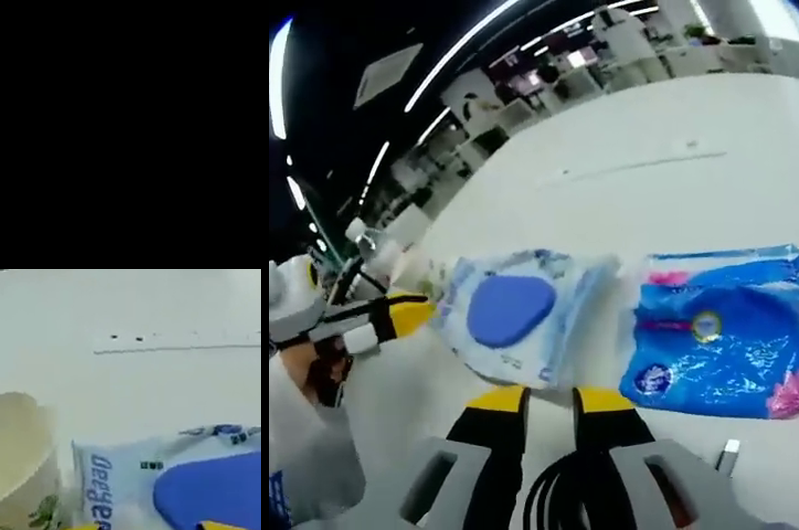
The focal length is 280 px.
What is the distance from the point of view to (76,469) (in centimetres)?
18.7

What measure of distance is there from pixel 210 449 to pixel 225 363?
15.4cm

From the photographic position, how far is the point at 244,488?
0.574ft

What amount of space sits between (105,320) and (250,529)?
35.5 cm

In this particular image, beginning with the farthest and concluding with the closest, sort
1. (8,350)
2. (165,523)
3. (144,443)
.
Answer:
(8,350), (144,443), (165,523)

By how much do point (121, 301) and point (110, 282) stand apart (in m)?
0.131

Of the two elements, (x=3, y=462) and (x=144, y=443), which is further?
(x=144, y=443)

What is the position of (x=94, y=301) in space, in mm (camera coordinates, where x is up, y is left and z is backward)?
(183, 68, -489)

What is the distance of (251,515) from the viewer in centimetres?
15.9

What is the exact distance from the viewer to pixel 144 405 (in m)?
0.265

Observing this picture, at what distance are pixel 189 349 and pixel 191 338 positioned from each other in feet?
0.099

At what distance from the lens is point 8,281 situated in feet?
2.116

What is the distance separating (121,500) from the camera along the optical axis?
0.170 m

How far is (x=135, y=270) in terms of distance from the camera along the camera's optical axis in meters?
0.669

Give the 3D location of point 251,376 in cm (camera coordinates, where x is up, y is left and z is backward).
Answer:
(2.8, -14.2, -30.5)

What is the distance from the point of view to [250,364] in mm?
324

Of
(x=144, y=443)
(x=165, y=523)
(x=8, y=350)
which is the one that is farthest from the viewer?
(x=8, y=350)

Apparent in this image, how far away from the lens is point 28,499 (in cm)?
11.2

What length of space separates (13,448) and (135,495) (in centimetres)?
8.8

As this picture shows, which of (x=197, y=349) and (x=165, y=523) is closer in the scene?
(x=165, y=523)

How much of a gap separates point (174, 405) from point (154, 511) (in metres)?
0.120

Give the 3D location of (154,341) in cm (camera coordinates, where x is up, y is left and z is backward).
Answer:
(7.8, -3.2, -36.3)

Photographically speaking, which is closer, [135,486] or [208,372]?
[135,486]
